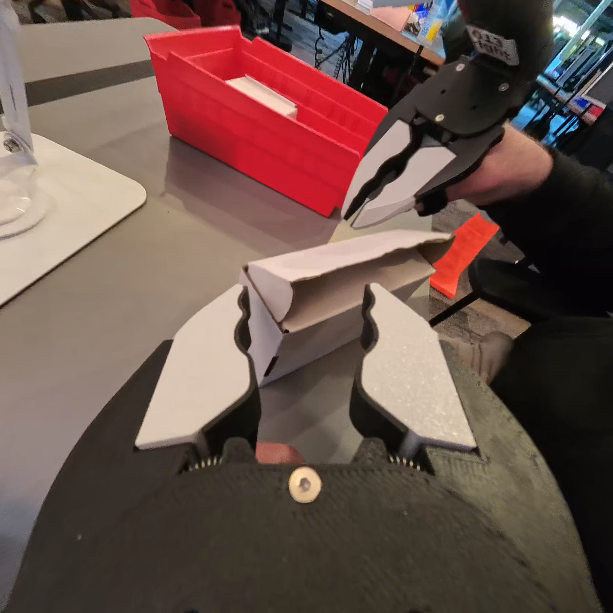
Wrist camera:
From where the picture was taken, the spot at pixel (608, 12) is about 128.7 in away.
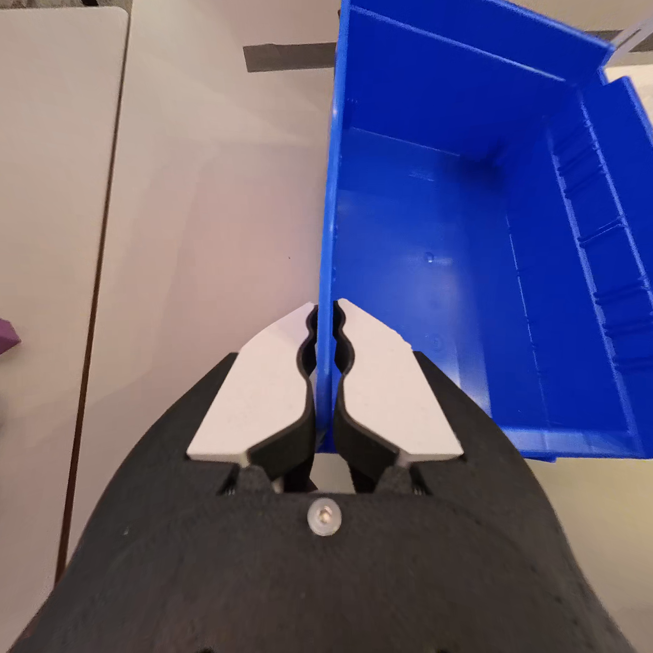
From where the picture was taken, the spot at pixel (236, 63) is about 13.1 in away.
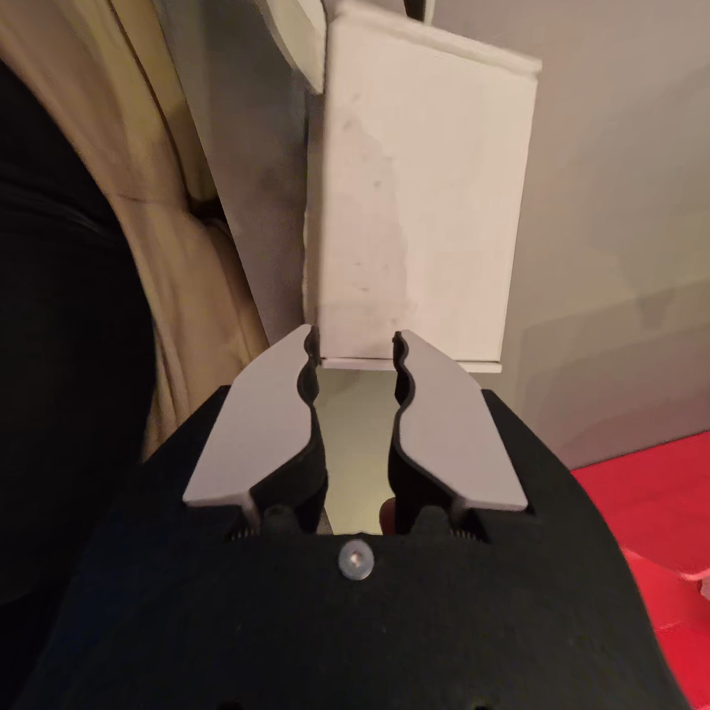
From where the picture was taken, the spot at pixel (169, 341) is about 7.7 in away.
